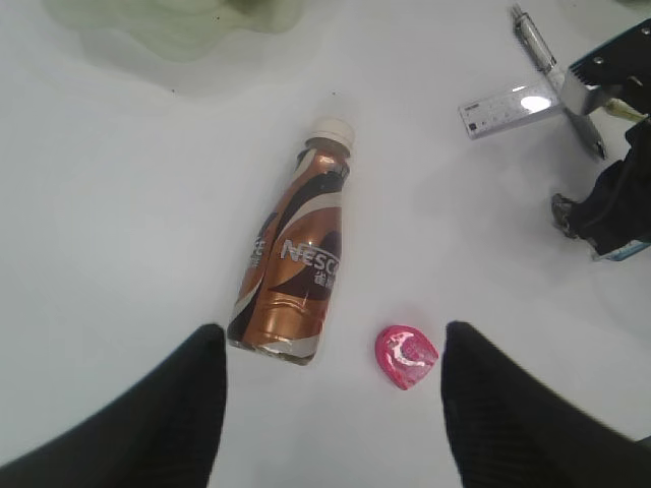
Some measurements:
**Question:** How wide does the hand have to open to take the pink pencil sharpener at <407, 357>? [centimetres] Tell me briefly.
**Answer:** Looks like 4.2 cm.

**Question:** Need depth of the silver pen at <535, 42> from the camera. [centimetres] Tell me briefly.
**Answer:** Estimated at 41.3 cm.

**Question:** Quick one: the ruler at <509, 105> or the pink pencil sharpener at <407, 357>, which is farther out from the camera? Tell me briefly.
**Answer:** The ruler is more distant.

**Question:** The silver pen at <535, 42> to the pink pencil sharpener at <407, 357>, how far? [centimetres] Tell me briefly.
**Answer:** The distance is about 27.5 cm.

